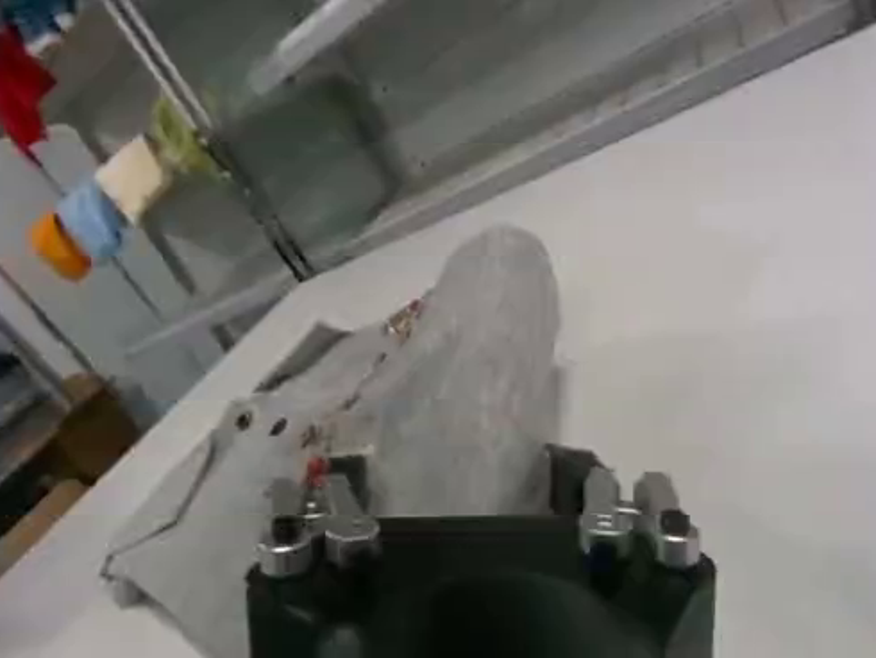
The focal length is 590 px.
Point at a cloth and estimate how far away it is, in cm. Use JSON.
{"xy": [92, 220], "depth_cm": 147.1}
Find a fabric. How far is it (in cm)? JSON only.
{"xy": [13, 79], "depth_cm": 132.7}
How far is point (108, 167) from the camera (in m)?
1.388
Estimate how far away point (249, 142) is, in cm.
112.6
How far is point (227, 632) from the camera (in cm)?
27.2
